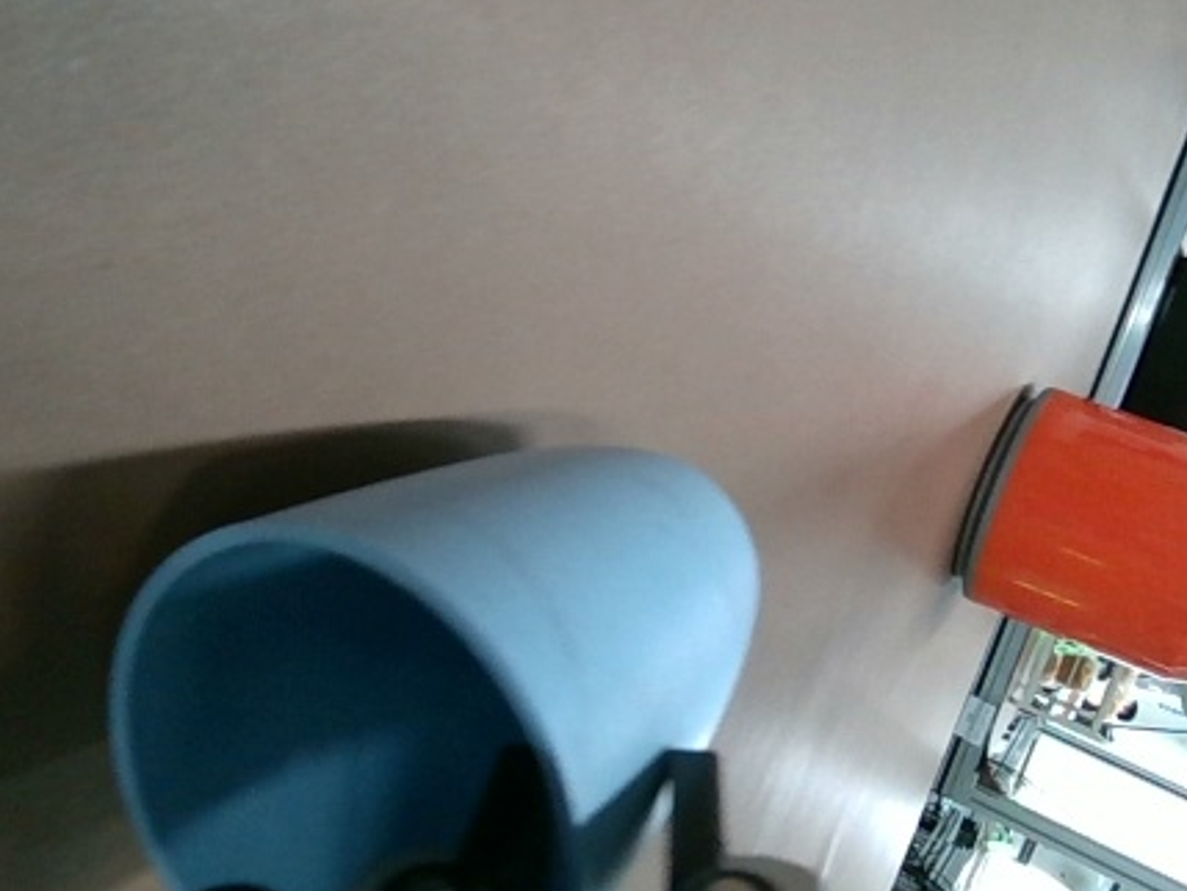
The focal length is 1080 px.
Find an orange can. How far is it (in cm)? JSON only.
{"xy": [1116, 532], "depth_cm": 74.4}
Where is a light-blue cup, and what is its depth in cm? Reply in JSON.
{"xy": [336, 662], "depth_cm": 17.9}
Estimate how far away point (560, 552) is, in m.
0.15
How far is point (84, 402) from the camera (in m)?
0.14
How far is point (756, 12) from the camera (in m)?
0.25
